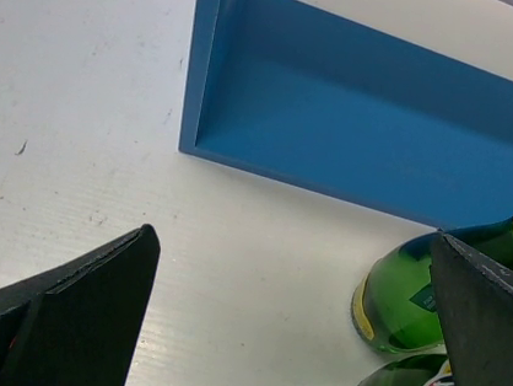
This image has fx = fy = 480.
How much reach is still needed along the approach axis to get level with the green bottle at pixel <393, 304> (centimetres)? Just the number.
5.0

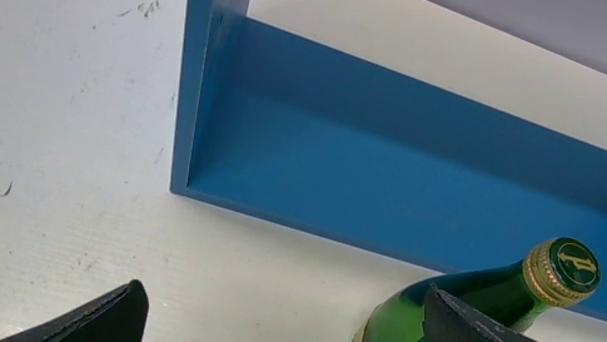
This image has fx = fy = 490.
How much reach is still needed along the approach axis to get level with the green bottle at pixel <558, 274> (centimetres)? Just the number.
3.4

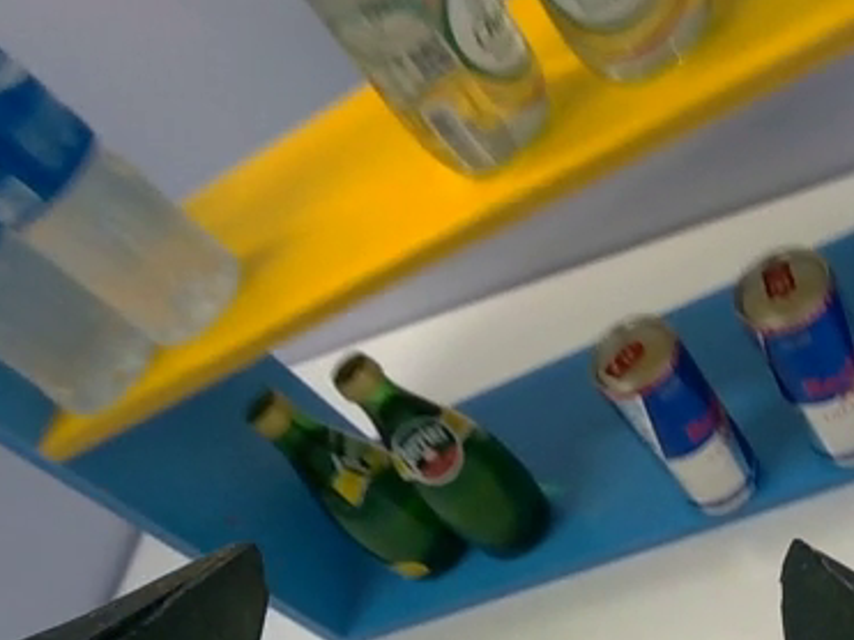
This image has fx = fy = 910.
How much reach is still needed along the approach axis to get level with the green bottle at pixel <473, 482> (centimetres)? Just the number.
27.6

